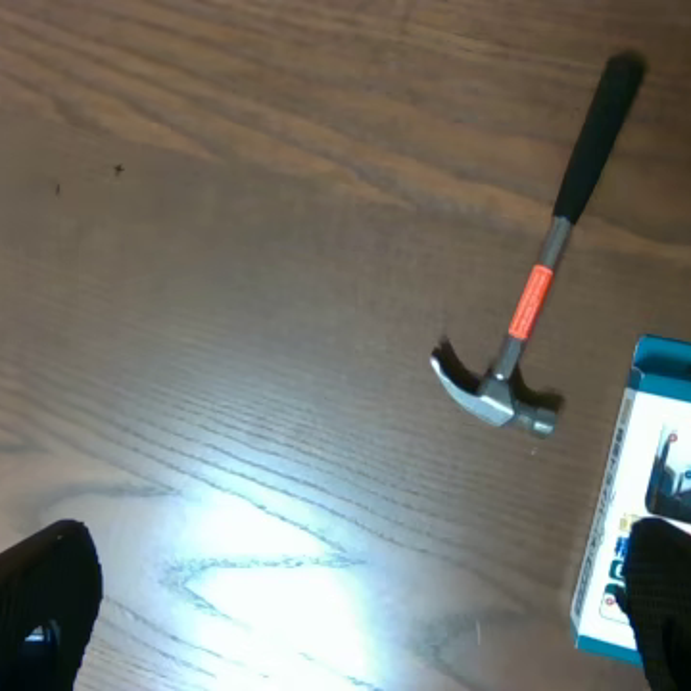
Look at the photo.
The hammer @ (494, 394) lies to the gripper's right.
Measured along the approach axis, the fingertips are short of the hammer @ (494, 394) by 19.0 centimetres.
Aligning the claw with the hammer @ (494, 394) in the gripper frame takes 6.8 centimetres to the right and 7.5 centimetres down.
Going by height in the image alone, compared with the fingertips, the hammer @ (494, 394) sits higher.
